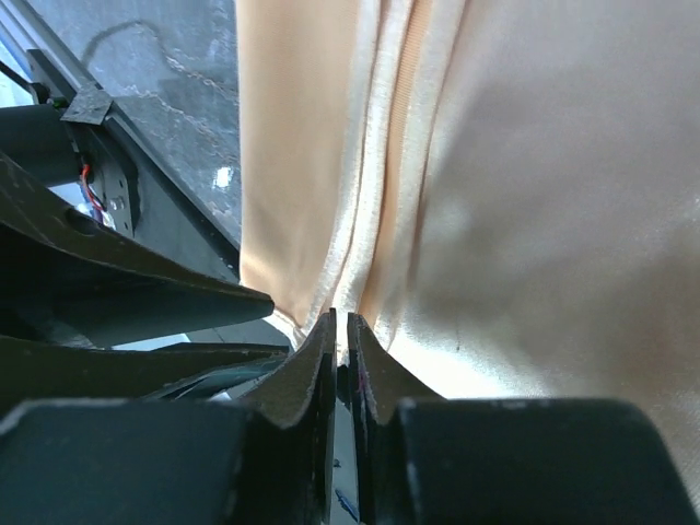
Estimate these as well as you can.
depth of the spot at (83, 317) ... 135 millimetres
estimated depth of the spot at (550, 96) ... 85 millimetres
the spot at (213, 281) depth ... 148 millimetres
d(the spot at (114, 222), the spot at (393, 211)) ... 304 millimetres
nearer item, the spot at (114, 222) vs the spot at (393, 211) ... the spot at (393, 211)
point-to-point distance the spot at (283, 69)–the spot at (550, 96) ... 86 millimetres
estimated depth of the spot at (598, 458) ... 32 millimetres
